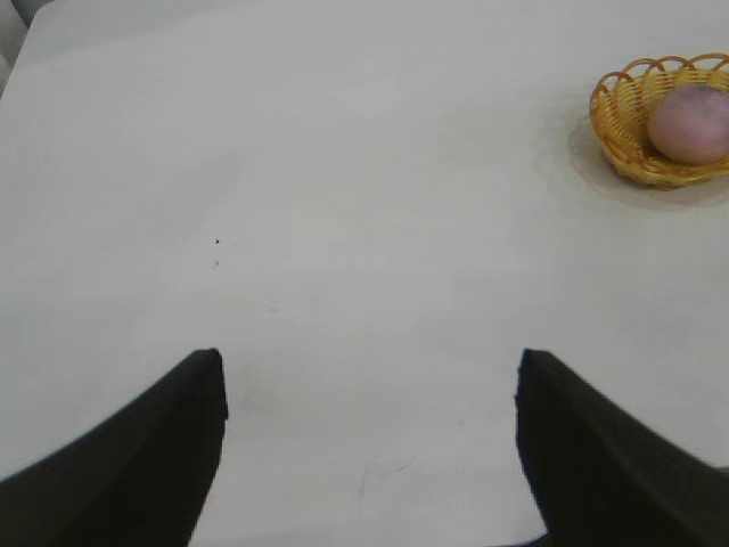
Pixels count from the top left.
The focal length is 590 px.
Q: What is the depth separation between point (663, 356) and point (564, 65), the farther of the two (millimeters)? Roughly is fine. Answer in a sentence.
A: Along the optical axis, point (564, 65) lies beyond point (663, 356) by 174 mm.
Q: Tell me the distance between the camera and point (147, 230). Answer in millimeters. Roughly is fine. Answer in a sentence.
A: The camera sees point (147, 230) at a depth of 452 mm.
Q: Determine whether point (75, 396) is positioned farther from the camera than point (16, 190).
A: No
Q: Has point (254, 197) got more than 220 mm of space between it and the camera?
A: Yes
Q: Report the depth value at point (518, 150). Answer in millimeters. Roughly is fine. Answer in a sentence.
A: The z-distance from the camera to point (518, 150) is 485 mm.
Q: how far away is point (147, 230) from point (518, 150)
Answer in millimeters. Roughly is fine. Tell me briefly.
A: Straight-line distance, point (518, 150) to point (147, 230): 302 mm.
